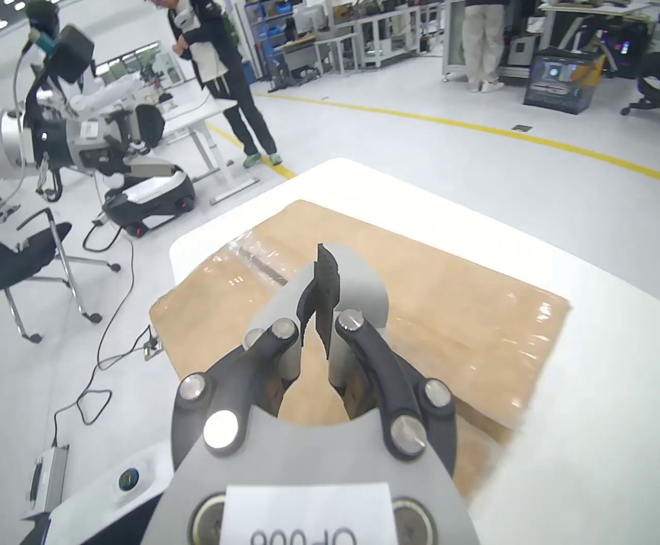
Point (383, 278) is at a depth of 223 mm.
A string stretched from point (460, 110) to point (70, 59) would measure 2919 mm.
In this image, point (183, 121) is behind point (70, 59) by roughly 1480 mm.
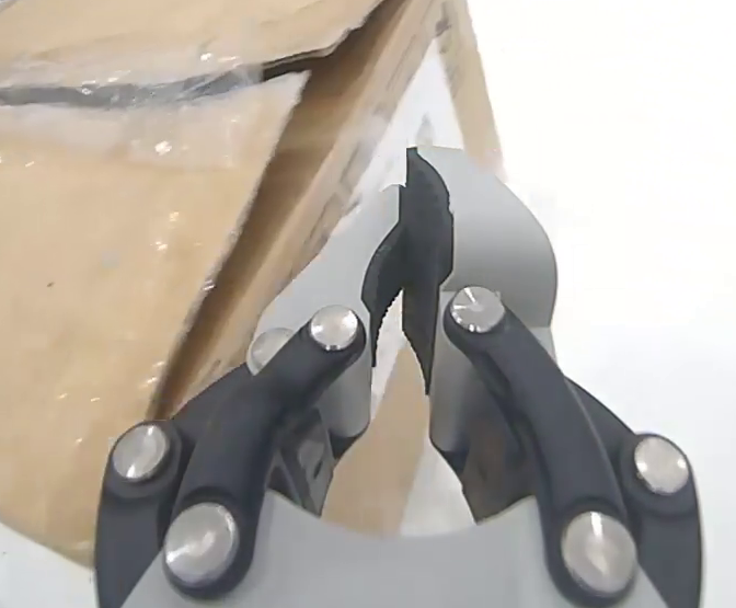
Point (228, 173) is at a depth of 150 mm.
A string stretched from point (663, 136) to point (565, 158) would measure 62 mm.
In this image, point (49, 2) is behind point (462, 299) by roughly 206 mm.
